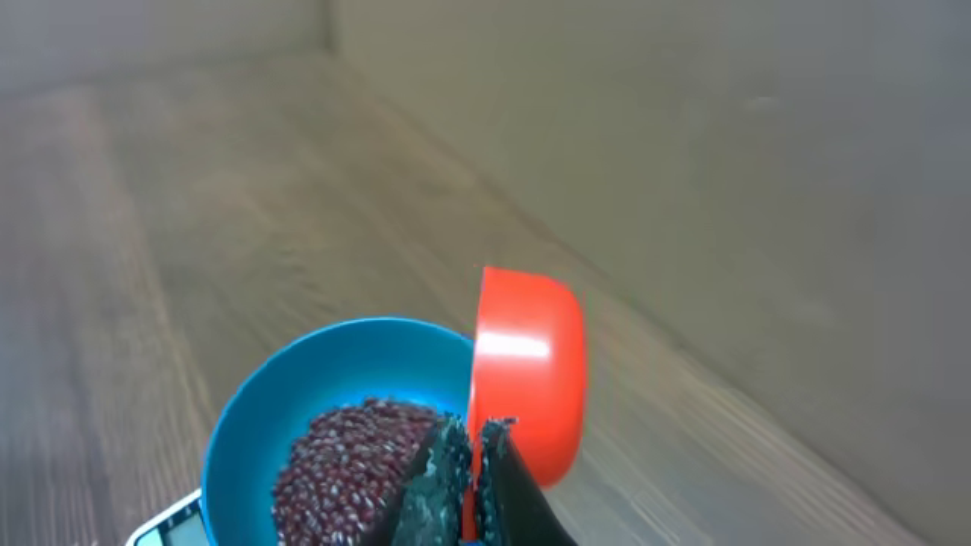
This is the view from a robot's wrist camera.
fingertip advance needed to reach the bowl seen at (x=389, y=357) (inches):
8.2
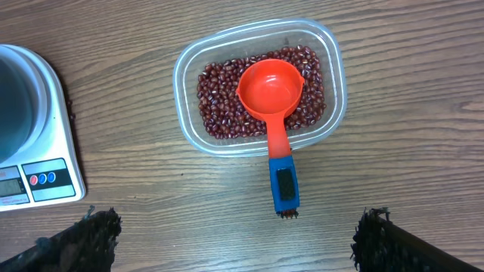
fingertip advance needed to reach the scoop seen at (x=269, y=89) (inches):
7.5
